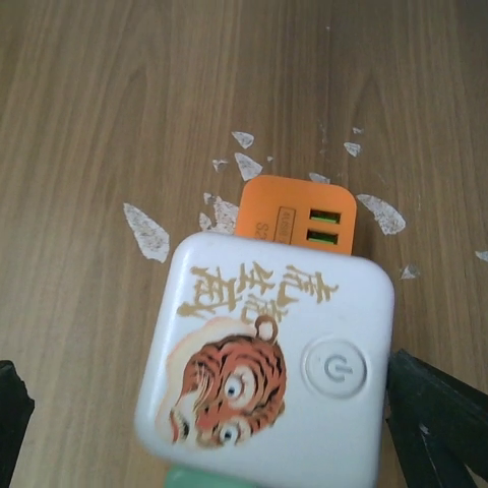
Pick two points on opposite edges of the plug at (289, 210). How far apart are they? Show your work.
True size ≈ 4.8 cm
Opposite edges: (240, 202), (355, 222)
Apparent size = √((355 - 240)² + (222 - 202)²) = 117 px
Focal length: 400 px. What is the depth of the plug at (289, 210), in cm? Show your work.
Depth = focal length · true size / apparent size = 400 · 4.8 / 117 = 16.4 cm
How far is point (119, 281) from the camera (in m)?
0.20
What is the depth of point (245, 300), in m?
0.10
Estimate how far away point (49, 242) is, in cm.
20.2
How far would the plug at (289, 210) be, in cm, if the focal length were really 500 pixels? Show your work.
Depth = focal length · true size / apparent size = 500 · 4.8 / 117 = 20.5 cm
